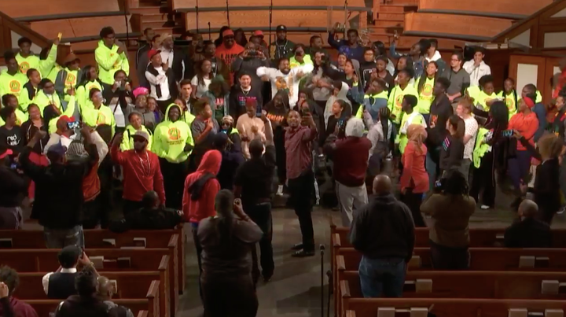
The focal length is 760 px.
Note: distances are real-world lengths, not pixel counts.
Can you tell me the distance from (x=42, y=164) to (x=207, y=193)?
2.77 meters

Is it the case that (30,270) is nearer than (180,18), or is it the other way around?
(30,270)

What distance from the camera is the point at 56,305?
16.1ft

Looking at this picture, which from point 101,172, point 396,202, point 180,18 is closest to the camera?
point 396,202

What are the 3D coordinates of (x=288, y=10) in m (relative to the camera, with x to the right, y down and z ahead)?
(0.10, -2.88, 14.82)

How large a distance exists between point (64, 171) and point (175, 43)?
238 inches

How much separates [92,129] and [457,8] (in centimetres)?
919

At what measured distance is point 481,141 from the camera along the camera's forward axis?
930 cm

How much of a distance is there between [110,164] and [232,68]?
2432 mm

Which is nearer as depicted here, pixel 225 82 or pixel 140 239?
pixel 140 239

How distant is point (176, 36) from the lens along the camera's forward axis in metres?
14.3

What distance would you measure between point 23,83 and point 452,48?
7812 mm

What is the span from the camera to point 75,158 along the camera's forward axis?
6.81 meters

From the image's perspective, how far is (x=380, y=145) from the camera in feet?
29.6

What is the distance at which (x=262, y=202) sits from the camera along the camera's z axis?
6.80 m

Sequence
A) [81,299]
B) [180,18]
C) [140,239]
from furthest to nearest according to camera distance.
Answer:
[180,18], [140,239], [81,299]

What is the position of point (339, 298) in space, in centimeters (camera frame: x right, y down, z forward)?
(44, 110, 598)

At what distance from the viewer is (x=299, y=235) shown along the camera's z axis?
8516 mm

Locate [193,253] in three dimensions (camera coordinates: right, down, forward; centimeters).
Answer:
(-94, 100, 802)

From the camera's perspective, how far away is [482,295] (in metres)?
5.60

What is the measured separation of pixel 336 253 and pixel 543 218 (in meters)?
2.18

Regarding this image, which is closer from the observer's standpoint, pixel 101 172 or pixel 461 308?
pixel 461 308

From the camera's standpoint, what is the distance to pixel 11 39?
13.1 meters
